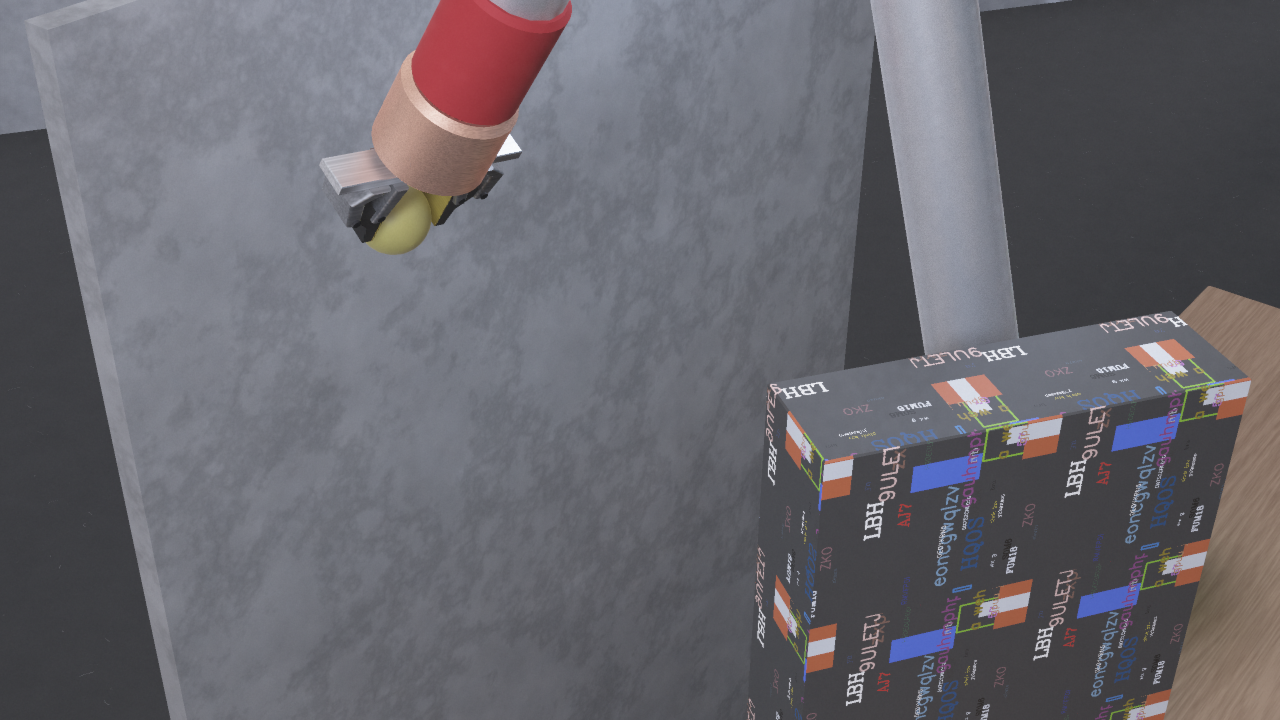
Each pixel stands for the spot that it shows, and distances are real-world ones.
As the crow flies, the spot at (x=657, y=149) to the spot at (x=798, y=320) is 351 mm.
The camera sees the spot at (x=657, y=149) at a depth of 1260 mm.
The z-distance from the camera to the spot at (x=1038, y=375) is 680 mm.
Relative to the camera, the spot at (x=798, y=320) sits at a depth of 1556 mm.
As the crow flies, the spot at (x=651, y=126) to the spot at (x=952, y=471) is 643 mm.
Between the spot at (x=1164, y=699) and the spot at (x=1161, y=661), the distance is 28 mm.
